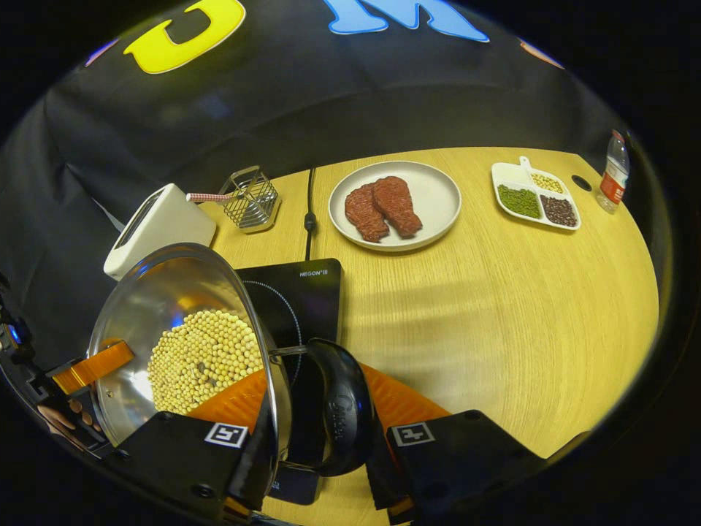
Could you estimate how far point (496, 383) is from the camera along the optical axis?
182mm

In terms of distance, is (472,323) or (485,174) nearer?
(472,323)

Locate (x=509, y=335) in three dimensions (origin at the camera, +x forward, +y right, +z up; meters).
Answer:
(0.208, 0.183, -0.089)

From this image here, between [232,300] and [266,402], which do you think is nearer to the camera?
[266,402]

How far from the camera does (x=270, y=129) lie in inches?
16.02

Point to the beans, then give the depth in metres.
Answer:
(203, 358), 0.159 metres

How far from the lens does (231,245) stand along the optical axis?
0.41 meters

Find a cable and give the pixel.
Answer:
(309, 215)

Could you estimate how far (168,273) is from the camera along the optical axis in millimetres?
168

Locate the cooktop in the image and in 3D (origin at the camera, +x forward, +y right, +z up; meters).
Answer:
(305, 292), at (0.243, -0.047, -0.036)

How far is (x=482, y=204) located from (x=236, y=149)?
52.7 centimetres

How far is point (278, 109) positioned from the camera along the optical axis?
364 mm

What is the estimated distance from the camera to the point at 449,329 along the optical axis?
9.30 inches

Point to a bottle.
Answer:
(614,183)

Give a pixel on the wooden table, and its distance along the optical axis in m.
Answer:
(491, 314), 0.230 m

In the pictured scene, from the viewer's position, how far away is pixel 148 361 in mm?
165

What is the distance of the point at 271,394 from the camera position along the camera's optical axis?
81 millimetres

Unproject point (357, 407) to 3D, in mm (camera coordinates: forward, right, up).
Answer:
(78, 5, -65)

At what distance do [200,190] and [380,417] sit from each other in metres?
0.71

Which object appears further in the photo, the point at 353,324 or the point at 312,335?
the point at 353,324

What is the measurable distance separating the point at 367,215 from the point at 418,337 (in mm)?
203

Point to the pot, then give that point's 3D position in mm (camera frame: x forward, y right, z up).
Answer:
[170,307], at (183, -181, -51)

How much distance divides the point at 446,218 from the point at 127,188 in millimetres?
837
